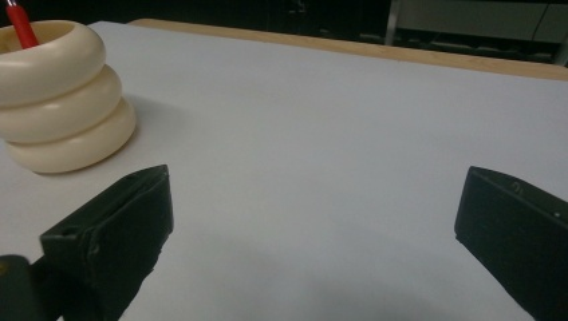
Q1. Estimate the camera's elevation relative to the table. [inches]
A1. 6.4

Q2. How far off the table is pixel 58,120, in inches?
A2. 2.0

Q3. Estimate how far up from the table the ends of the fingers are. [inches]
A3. 3.2

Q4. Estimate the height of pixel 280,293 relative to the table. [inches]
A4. 0.0

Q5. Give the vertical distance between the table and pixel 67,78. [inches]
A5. 3.0

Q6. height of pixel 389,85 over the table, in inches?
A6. 0.0

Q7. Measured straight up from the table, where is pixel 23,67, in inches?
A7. 3.6

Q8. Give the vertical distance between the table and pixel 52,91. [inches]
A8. 2.9

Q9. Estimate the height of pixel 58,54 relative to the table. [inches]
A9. 3.6

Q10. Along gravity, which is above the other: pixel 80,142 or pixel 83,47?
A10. pixel 83,47

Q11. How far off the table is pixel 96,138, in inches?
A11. 1.0

